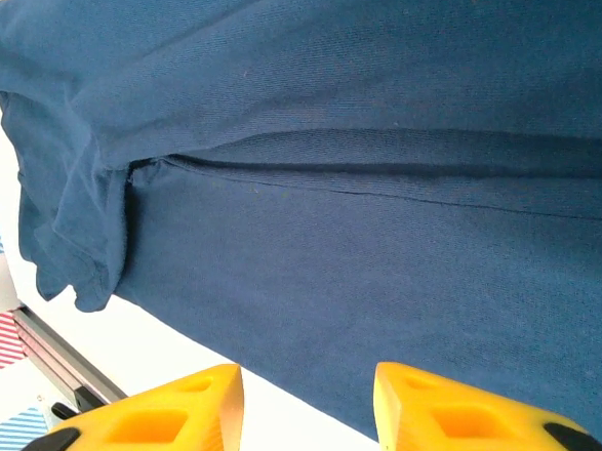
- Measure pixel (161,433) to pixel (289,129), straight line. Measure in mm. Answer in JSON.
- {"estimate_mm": 115}
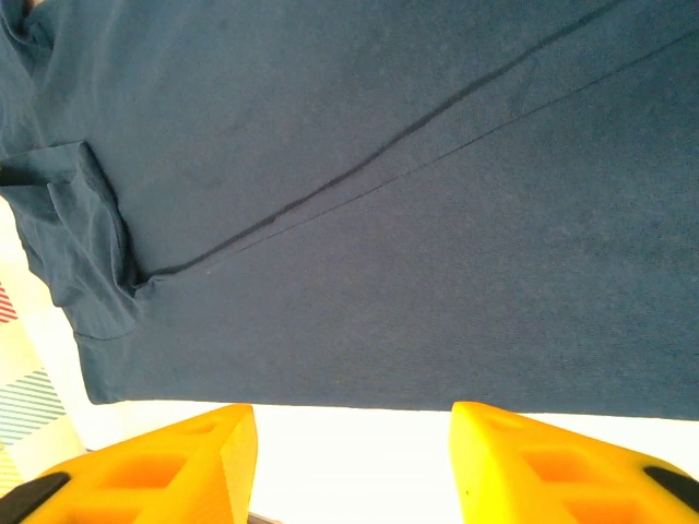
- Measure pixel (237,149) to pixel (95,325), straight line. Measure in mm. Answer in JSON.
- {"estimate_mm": 327}
